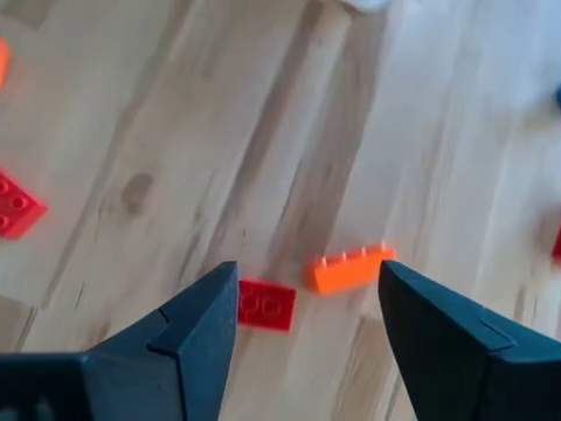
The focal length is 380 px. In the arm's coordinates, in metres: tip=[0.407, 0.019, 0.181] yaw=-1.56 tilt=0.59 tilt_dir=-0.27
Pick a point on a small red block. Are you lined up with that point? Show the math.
Small red block: pixel (267, 305)
Where the gripper would land: (244, 286)
Error right in the image ≈ 0.016 m
Error up in the image ≈ -0.014 m
Image right, in the arm's axes = (cos(yaw), sin(yaw)) = (cos(-1.56), sin(-1.56)) = (0.011, -1.000)
Image up, in the arm's axes = (-sin(yaw), cos(yaw)) = (1.000, 0.011)
Move = error right × image right + error up × image up = 0.016 × (0.011, -1.000) + (-0.014) × (1.000, 0.011) = (-0.014, -0.016) m
Goal = tip + move = (0.407, 0.019) + (-0.014, -0.016) = (0.393, 0.003) m
Distance to move = √((-0.014)² + (-0.016)²) = 0.021 m
Lined up (within 0.02 m)? 0.021 ≥ 0.02, so no
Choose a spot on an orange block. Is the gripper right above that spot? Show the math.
Orange block: pixel (350, 268)
Where the gripper would land: (244, 286)
Error right in the image ≈ 0.075 m
Error up in the image ≈ 0.013 m
Image right, in the arm's axes = (cos(yaw), sin(yaw)) = (cos(-1.56), sin(-1.56)) = (0.011, -1.000)
Image up, in the arm's axes = (-sin(yaw), cos(yaw)) = (1.000, 0.011)
Move = error right × image right + error up × image up = 0.075 × (0.011, -1.000) + 0.013 × (1.000, 0.011) = (0.014, -0.075) m
Goal = tip + move = (0.407, 0.019) + (0.014, -0.075) = (0.421, -0.056) m
Distance to move = √(0.014² + (-0.075)²) = 0.076 m
Lined up (within 0.02 m)? 0.076 ≥ 0.02, so no
